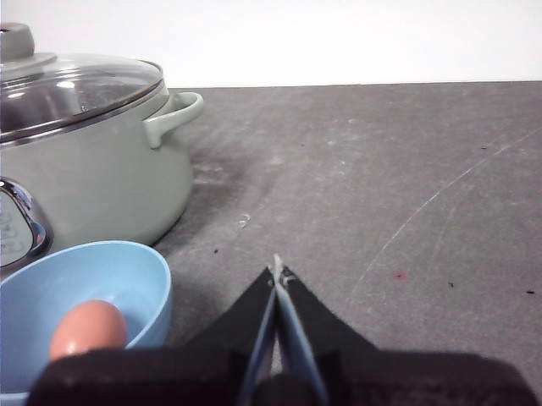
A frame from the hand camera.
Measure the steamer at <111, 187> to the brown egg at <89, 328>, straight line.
about 10.6 cm
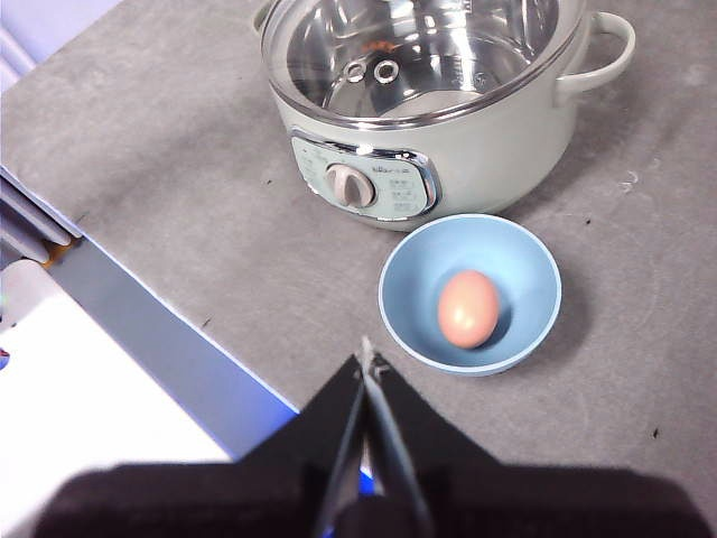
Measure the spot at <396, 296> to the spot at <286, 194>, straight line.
about 19.0 cm
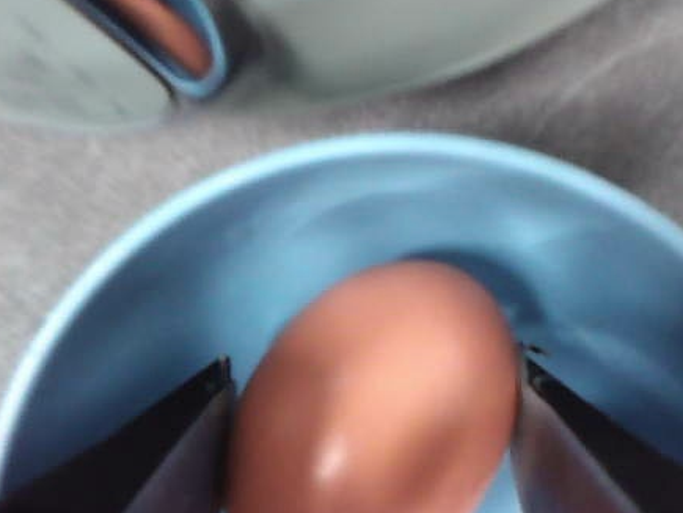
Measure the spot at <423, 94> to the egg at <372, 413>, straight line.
about 8.2 cm
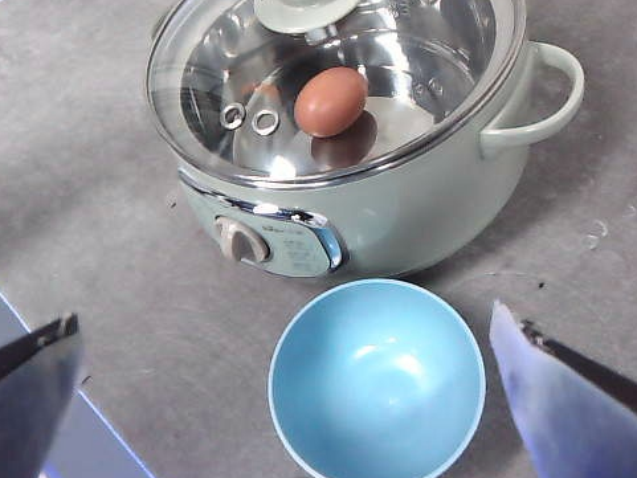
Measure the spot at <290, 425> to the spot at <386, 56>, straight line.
about 27.9 cm
